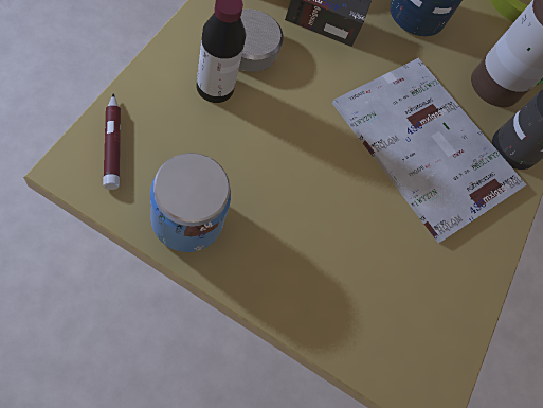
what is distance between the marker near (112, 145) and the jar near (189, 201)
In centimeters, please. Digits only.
15.3

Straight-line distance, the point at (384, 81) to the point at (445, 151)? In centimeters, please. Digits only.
12.5

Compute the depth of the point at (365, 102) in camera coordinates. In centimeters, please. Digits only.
75.2

